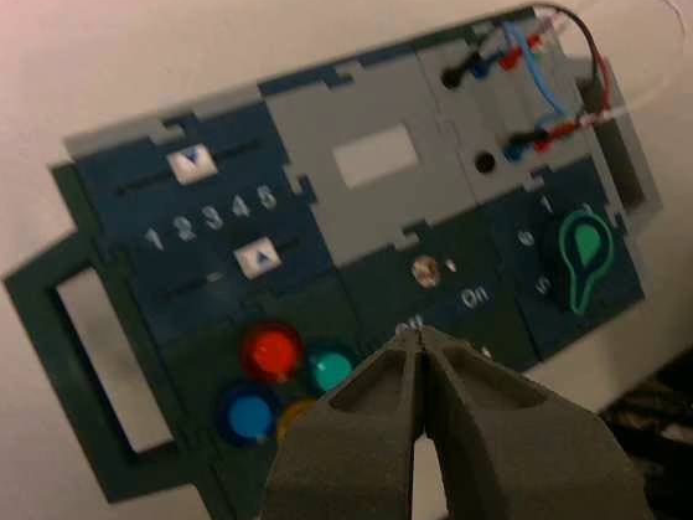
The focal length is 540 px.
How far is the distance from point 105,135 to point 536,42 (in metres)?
0.269

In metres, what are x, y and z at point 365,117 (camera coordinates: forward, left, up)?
(0.312, -0.011, 0.083)

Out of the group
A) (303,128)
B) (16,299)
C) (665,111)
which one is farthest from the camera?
(665,111)

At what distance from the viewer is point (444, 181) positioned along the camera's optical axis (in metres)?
0.324

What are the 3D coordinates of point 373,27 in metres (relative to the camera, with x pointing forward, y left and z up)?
(0.373, -0.020, 0.162)

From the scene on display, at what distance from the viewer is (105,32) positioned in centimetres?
31.9

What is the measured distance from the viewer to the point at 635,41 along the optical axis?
0.455 meters

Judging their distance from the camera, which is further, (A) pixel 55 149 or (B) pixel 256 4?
(B) pixel 256 4

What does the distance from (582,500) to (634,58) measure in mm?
493

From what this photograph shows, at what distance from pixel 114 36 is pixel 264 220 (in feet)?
0.477

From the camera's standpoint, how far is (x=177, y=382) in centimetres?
27.2

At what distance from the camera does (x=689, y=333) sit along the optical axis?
472 millimetres

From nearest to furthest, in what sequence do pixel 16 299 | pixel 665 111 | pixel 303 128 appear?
pixel 16 299, pixel 303 128, pixel 665 111

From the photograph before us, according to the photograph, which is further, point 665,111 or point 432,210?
point 665,111

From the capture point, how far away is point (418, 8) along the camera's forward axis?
15.12 inches

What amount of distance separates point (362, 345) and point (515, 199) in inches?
5.37

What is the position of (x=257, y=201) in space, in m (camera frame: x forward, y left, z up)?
(0.290, 0.047, 0.031)

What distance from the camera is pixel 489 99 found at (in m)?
0.337

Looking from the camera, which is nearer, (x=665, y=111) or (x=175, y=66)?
(x=175, y=66)

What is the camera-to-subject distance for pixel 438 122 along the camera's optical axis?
326 millimetres

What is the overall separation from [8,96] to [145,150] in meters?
0.094

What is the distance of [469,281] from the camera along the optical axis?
1.064 feet
